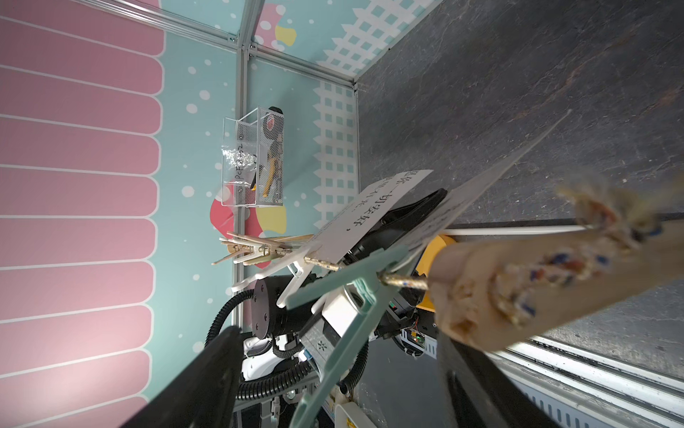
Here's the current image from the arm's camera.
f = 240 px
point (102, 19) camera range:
0.625 meters
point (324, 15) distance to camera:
0.694 meters
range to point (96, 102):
0.606 meters
